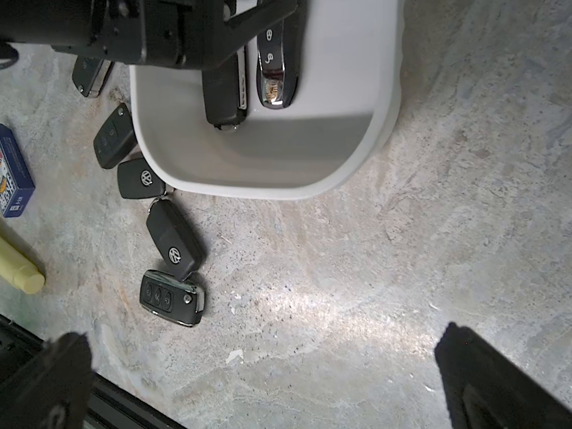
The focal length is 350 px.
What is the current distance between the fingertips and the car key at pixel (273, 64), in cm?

~18.4 cm.

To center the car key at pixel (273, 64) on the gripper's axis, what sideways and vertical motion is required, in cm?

Right by 0.6 cm / up by 5.7 cm.

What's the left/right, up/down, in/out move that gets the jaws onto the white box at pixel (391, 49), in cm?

Right by 5.3 cm / up by 7.3 cm / forward by 9.6 cm.

